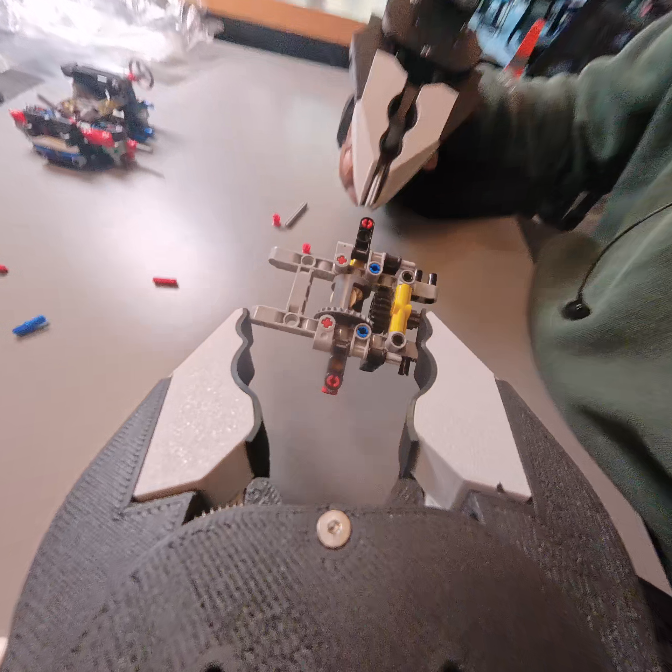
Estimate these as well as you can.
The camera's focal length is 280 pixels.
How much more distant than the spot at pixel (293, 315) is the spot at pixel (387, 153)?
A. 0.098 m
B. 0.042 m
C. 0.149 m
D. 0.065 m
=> A
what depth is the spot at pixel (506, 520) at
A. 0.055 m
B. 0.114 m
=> A
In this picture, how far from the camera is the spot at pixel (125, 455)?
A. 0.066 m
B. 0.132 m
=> A
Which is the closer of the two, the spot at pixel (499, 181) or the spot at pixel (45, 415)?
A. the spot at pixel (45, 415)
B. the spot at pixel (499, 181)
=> A
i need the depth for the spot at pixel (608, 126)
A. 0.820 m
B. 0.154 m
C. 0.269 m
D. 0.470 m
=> C
